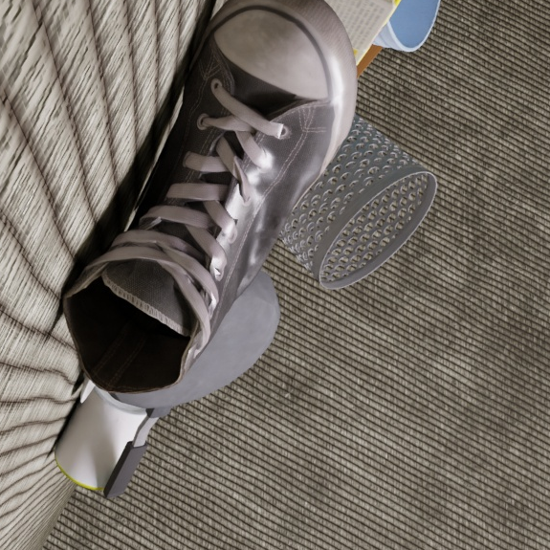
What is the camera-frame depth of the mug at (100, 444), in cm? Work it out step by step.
Edge pixels: (118, 402), (73, 482)
Actual size across the line of sight ≈ 10.0 cm
Apparent size = sqrt((118 - 73)^2 + (482 - 402)^2) = 92 px
Focal length ≈ 880 px
Distance = focal length * actual size / apparent size = 880 * 10.0 / 92 = 95.7 cm
